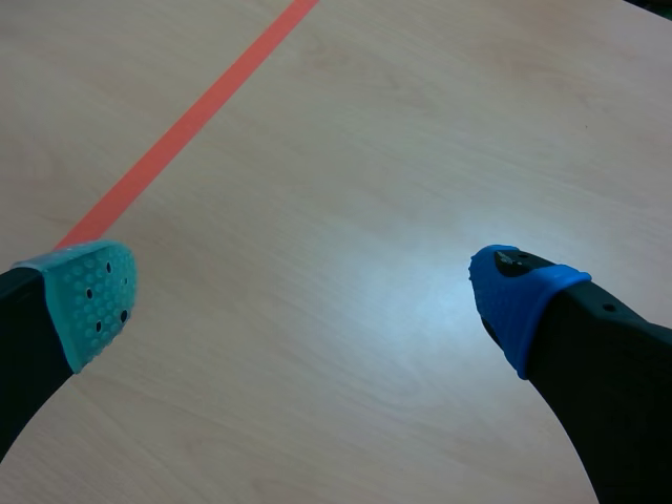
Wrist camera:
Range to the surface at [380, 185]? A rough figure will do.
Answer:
34 centimeters
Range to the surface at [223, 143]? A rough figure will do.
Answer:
34 centimeters
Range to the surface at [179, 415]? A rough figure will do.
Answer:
25 centimeters
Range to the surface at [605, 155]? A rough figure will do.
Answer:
38 centimeters
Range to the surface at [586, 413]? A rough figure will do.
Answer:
8 centimeters
